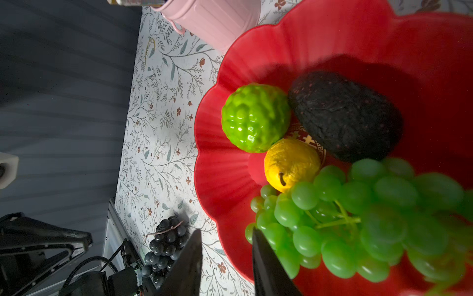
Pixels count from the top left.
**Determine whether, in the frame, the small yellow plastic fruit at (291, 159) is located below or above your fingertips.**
In the frame, the small yellow plastic fruit at (291, 159) is above the fingertips.

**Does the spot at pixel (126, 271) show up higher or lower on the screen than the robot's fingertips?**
In the image, the spot at pixel (126, 271) appears lower than the robot's fingertips.

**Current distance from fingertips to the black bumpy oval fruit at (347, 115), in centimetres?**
Around 11.2 centimetres to the black bumpy oval fruit at (347, 115).

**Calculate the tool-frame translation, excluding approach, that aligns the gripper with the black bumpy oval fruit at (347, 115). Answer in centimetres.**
Aligning the claw with the black bumpy oval fruit at (347, 115) in the tool frame takes 8.5 centimetres right and 5.2 centimetres up.

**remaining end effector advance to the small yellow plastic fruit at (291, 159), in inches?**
About 2.3 inches, forward only.

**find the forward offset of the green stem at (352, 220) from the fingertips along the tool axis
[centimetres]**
Approx. 1.6 centimetres.

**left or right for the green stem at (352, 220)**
It's right for the green stem at (352, 220).

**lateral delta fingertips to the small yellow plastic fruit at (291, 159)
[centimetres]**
It's 5.6 centimetres right.

